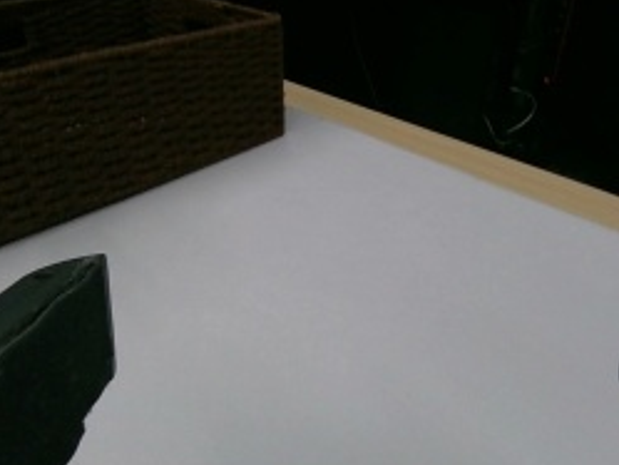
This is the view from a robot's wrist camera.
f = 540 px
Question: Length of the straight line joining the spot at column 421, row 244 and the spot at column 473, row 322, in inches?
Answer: 3.3 in

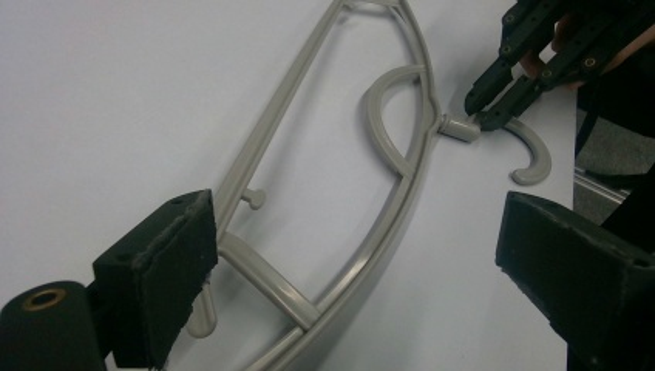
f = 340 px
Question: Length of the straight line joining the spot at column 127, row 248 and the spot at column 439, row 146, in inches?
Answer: 8.3 in

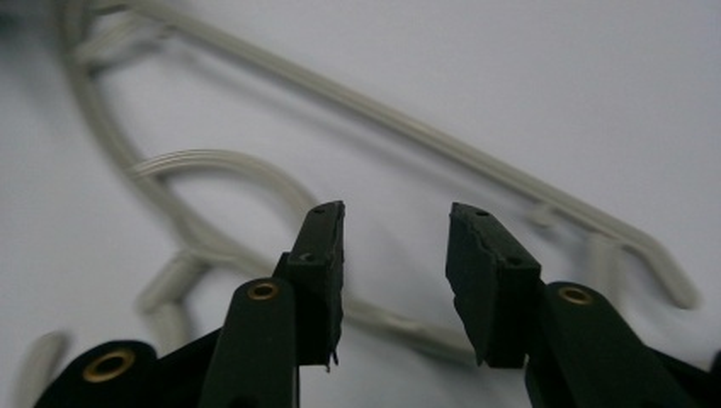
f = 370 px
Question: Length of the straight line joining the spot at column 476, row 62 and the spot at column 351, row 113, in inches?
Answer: 3.3 in

